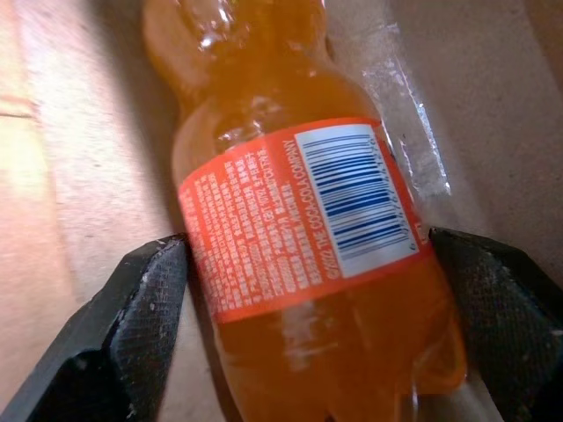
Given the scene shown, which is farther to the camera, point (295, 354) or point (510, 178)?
point (510, 178)

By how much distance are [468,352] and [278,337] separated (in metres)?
0.045

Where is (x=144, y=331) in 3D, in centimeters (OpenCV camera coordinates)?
(-2.7, 2.5, 7.0)

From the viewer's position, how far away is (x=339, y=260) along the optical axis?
0.072 metres

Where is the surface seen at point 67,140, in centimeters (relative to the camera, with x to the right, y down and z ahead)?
(-5.9, -2.0, 9.7)

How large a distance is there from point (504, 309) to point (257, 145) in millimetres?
62

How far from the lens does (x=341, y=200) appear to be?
0.245 ft

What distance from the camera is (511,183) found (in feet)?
0.325

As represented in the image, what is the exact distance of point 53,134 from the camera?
0.315 feet

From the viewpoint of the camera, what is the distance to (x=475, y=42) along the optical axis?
10.3cm

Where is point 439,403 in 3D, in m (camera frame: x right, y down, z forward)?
(0.040, 0.048, 0.085)

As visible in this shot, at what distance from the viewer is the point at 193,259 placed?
9.5cm

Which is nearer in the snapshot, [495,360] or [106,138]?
[495,360]

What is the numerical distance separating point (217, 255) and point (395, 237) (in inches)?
1.59

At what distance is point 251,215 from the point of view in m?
0.076

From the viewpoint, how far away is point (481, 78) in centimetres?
10.2

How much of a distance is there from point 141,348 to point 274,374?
28 mm

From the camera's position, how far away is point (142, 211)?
0.103m

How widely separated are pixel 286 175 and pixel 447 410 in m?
0.076

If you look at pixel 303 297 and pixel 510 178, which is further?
pixel 510 178

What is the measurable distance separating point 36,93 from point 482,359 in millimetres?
133
